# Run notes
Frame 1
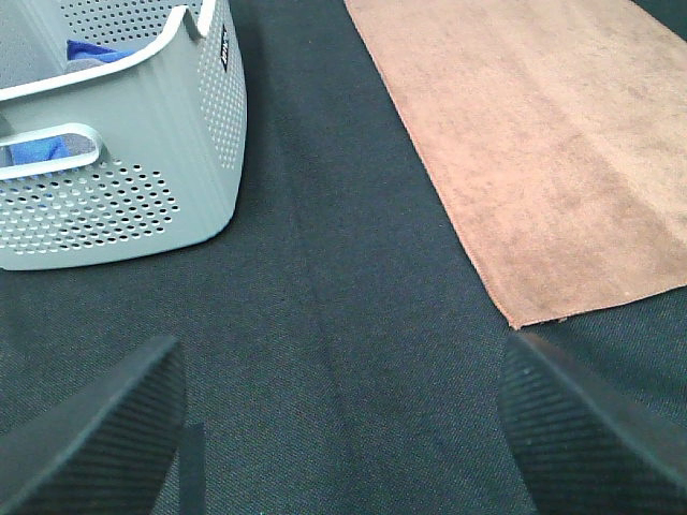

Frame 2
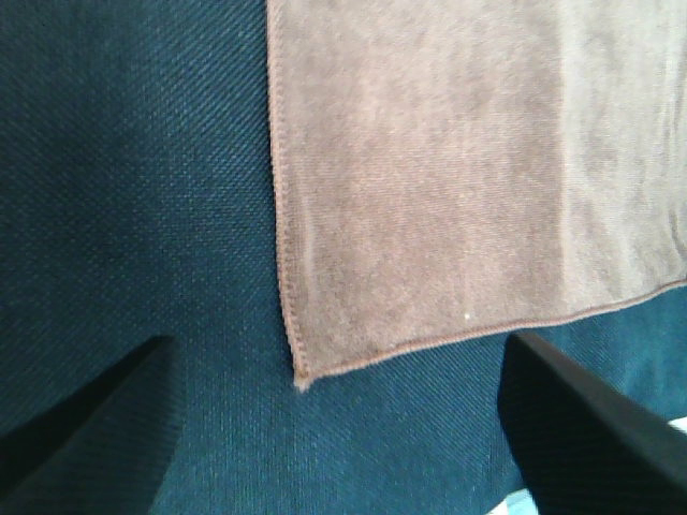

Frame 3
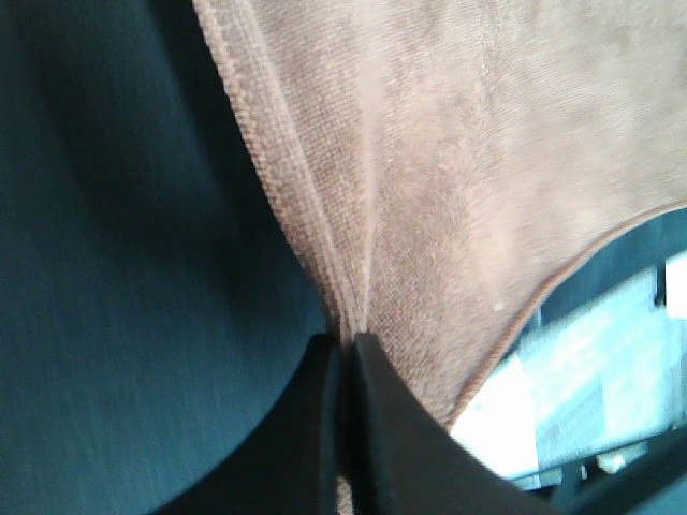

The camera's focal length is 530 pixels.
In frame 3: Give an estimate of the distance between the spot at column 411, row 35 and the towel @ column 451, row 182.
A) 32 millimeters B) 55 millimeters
B)
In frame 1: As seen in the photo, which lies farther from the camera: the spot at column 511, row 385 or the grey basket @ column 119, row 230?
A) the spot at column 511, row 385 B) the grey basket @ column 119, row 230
B)
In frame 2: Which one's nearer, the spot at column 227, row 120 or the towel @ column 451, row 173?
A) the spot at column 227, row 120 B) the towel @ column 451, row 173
A)
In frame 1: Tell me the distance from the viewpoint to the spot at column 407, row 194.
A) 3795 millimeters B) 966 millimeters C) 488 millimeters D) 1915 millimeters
C)
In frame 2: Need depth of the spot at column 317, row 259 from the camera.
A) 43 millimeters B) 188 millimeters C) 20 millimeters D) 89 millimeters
B)
